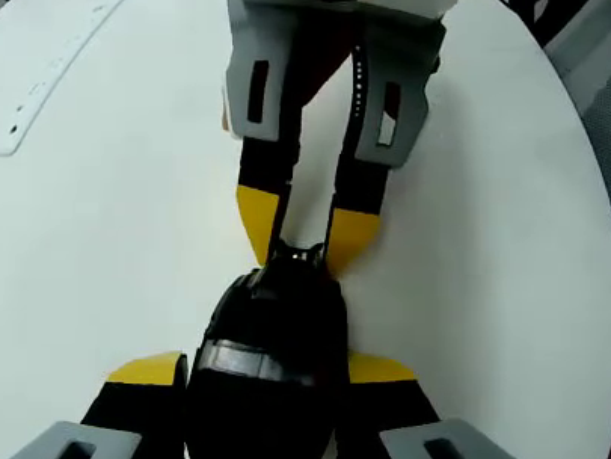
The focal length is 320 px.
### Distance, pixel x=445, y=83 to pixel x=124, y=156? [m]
0.263

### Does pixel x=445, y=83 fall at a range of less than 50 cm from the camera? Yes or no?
Yes

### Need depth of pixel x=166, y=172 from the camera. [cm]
19.6

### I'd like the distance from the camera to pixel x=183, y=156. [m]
0.201

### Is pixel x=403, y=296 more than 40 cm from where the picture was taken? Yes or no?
No

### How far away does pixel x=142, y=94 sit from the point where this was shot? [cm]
22.5

